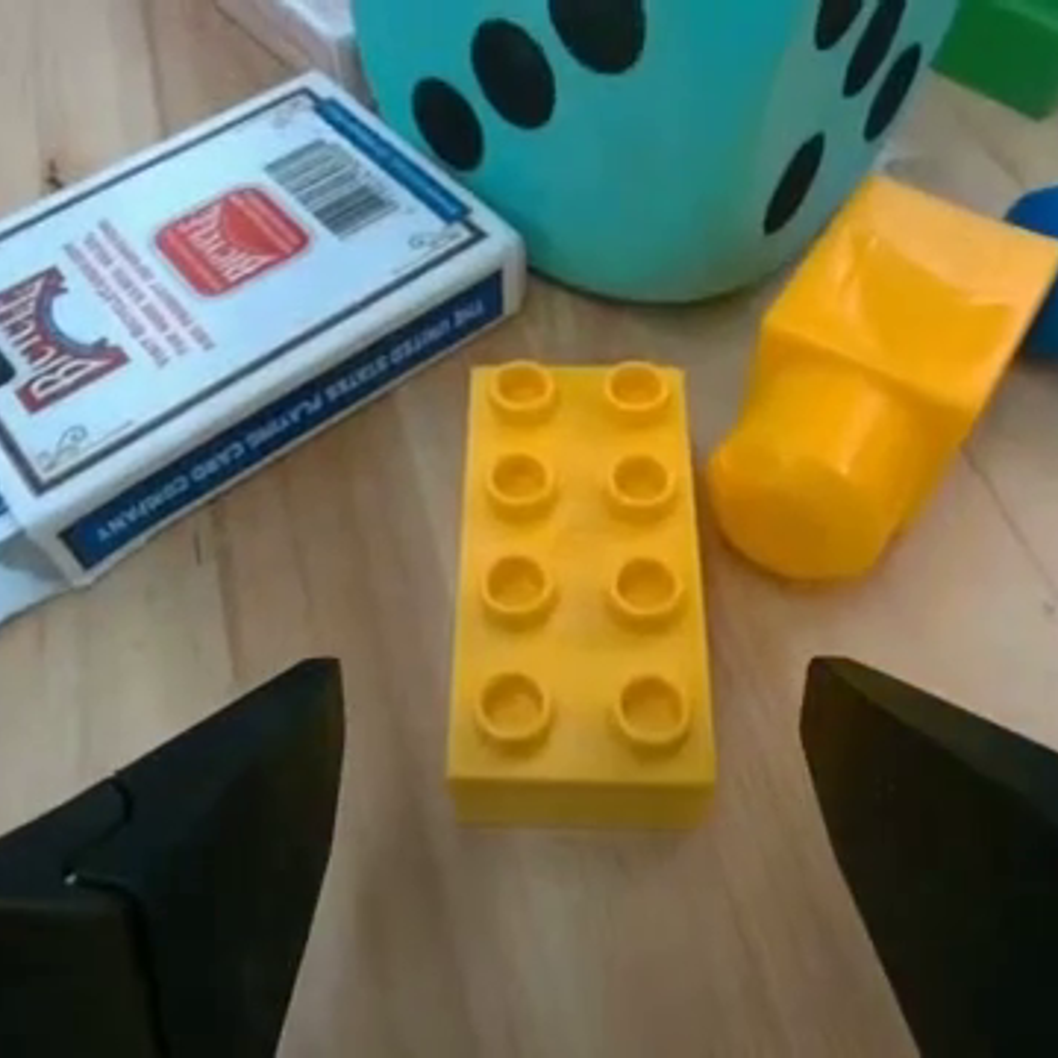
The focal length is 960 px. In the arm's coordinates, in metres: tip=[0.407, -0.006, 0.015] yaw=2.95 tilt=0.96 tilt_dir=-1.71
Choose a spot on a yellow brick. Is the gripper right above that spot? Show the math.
Yellow brick: pixel (577, 750)
Spot straight below the gripper: (591, 720)
Gap right in the picture ≈ -0.002 m
Gap up in the picture ≈ -0.004 m
Picture right, in the arm's axes = (cos(yaw), sin(yaw)) = (cos(2.95), sin(2.95)) = (-0.982, 0.190)
Picture up, in the arm's axes = (-sin(yaw), cos(yaw)) = (-0.190, -0.982)
Move = gap right × picture right + gap up × picture up = -0.002 × (-0.982, 0.190) + (-0.004) × (-0.190, -0.982) = (0.003, 0.004) m
Target = tip + move = (0.407, -0.006) + (0.003, 0.004) = (0.410, -0.002) m
Distance to move = √(0.003² + 0.004²) = 0.005 m
Lined up (within 0.02 m)? 0.005 < 0.02, so yes
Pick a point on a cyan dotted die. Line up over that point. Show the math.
Cyan dotted die: pixel (656, 127)
Spot straight below the gripper: (591, 720)
Gap right in the picture ≈ 0.013 m
Gap up in the picture ≈ 0.079 m
Picture right, in the arm's axes = (cos(yaw), sin(yaw)) = (cos(2.95), sin(2.95)) = (-0.982, 0.190)
Picture up, in the arm's axes = (-sin(yaw), cos(yaw)) = (-0.190, -0.982)
Move = gap right × picture right + gap up × picture up = 0.013 × (-0.982, 0.190) + 0.079 × (-0.190, -0.982) = (-0.028, -0.075) m
Target = tip + move = (0.407, -0.006) + (-0.028, -0.075) = (0.379, -0.081) m
Distance to move = √((-0.028)² + (-0.075)²) = 0.080 m
Lined up already (within 0.02 m)? 0.080 ≥ 0.02, so no
